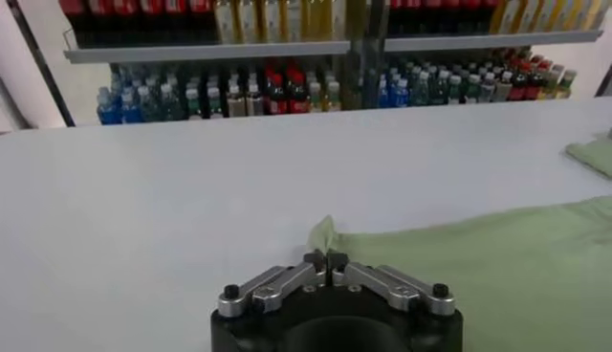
**Question:** In this picture, how far from the camera is point <141, 254>, in mm? A rough figure will do. Don't use digits.
**Answer:** two hundred thirty-two millimetres

**Question:** For this image, determine the depth of point <94, 307>. Report lengths in mm. A rough figure will do. Don't use digits.
**Answer:** one hundred ninety-eight millimetres

**Question:** the depth at point <226, 188>, in mm? A rough figure will do. Don't use digits.
**Answer:** two hundred ninety-five millimetres

**Question:** How far away from the viewer does point <272, 84> sit, in mm? A rough figure will do. Don't use digits.
**Answer:** one thousand one hundred three millimetres

